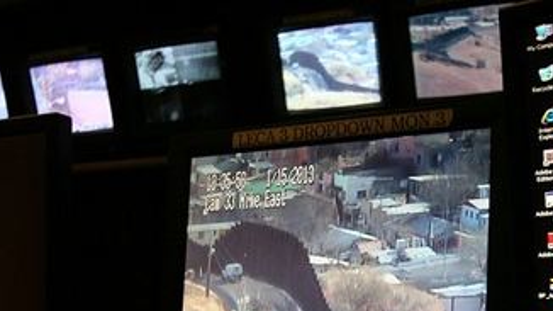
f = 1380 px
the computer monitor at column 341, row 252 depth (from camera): 1.42 meters.
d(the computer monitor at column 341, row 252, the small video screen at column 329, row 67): 1.56 meters.
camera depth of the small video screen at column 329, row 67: 2.92 meters.
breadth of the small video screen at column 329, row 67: 0.21 meters.
